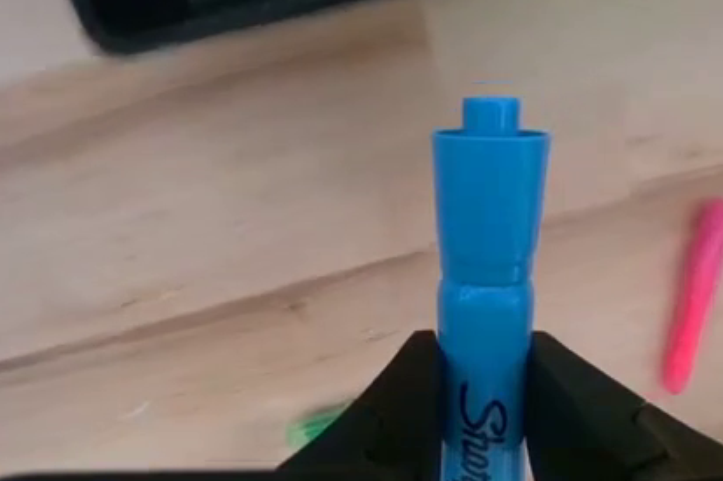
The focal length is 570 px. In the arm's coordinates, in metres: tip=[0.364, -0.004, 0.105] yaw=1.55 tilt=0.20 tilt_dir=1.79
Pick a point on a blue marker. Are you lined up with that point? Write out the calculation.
Blue marker: at (480, 294)
Going straight down, the gripper lands at: (403, 227)
Offset right in the image ≈ -0.005 m, after correcting for the viewing angle (in raw pixels, the point is right of the landing spot)
Offset up in the image ≈ 0.019 m, after correcting for the viewing angle (in raw pixels, the point is below the landing spot)
Image right, in the arm's axes = (cos(yaw), sin(yaw)) = (cos(1.55), sin(1.55)) = (0.021, 1.000)
Image up, in the arm's axes = (-sin(yaw), cos(yaw)) = (-1.000, 0.021)
Move = offset right · image right + offset up · image up = -0.005 · (0.021, 1.000) + 0.019 · (-1.000, 0.021) = (-0.019, -0.005) m
New position = tip + move = (0.364, -0.004) + (-0.019, -0.005) = (0.345, -0.009) m
Distance to move = √((-0.019)² + (-0.005)²) = 0.01965 m
Lined up (within 0.02 m)? 0.01965 < 0.02, so yes
